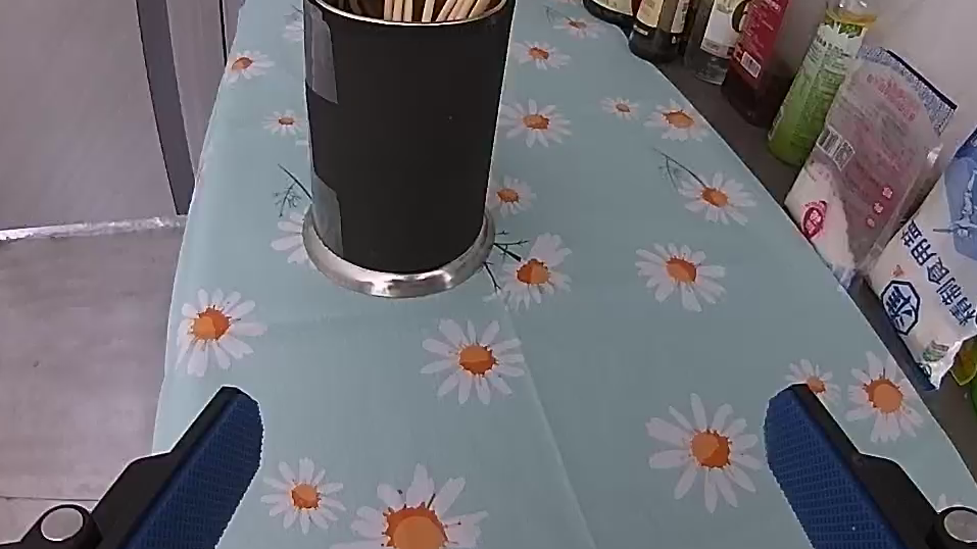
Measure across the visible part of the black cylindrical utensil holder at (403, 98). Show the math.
Physical span: about 9.7 cm
Edges: (308, 122), (493, 141)
Span in the image = sqrt((493 - 308)^2 + (141 - 122)^2) = 186 px
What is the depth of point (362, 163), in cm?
30.9
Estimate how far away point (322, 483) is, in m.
0.262
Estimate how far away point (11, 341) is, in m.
1.167
